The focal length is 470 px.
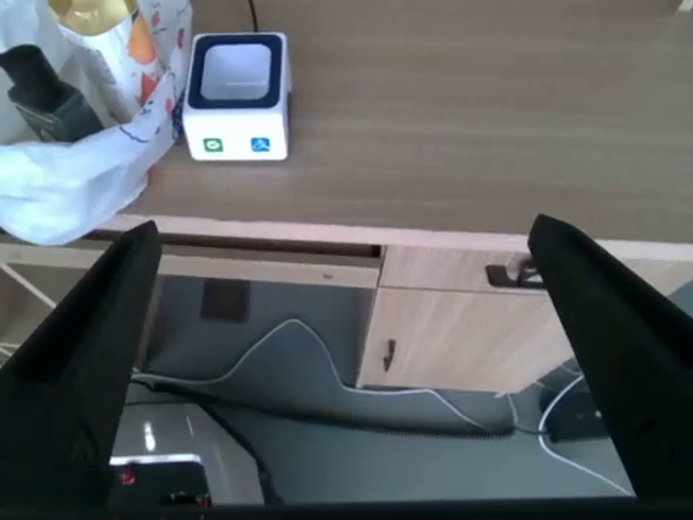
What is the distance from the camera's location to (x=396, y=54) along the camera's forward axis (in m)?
0.525

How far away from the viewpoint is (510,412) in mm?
1040

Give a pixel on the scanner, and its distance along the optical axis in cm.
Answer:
(236, 94), 42.2 cm

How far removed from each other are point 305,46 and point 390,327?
0.388 m

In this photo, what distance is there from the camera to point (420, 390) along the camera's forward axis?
41.33 inches

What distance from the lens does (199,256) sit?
514 millimetres

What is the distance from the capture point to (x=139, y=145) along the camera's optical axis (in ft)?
1.302

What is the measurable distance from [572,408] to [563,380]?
0.063m

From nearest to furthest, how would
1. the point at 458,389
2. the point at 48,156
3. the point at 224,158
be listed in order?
the point at 48,156 < the point at 224,158 < the point at 458,389

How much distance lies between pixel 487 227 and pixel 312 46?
11.29 inches

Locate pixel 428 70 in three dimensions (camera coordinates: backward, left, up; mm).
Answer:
(-514, -87, 205)

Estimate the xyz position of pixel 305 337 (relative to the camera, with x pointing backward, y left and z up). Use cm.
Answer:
(-109.1, 9.8, -17.9)

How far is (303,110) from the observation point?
0.482m

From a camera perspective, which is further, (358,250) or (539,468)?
(539,468)

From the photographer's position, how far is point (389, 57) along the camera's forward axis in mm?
523

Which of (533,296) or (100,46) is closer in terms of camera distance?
(100,46)

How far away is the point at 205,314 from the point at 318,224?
779mm

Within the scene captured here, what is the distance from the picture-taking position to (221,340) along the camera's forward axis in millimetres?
1080
